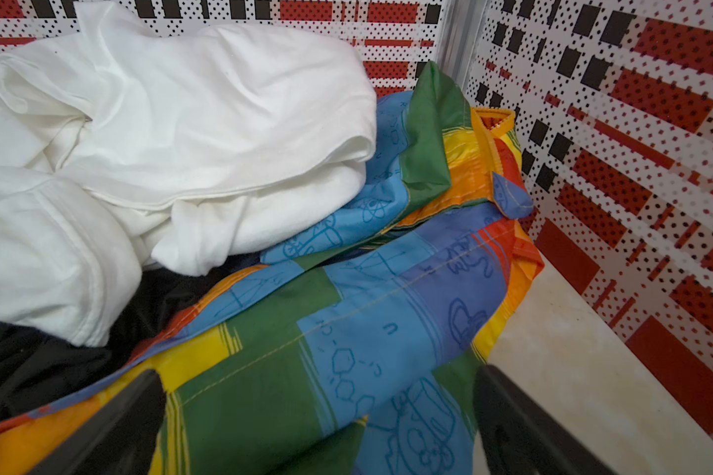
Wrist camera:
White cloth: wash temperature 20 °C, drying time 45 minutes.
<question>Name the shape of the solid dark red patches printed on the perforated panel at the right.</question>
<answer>Rectangular</answer>
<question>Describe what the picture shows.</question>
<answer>A crumpled white cloth and a colorful patterned fabric lie with some black fabric beside perforated panels printed with red and black blocks, with dark gripper fingers at the bottom edge.</answer>
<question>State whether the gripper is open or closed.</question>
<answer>The gripper is open.</answer>
<question>if the hand moves 7 cm straight ahead, does it still fall short of the cloth @ (304, 321)</question>
<answer>no</answer>
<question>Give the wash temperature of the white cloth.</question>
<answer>The wash temperature of the white cloth is 20 °C.</answer>
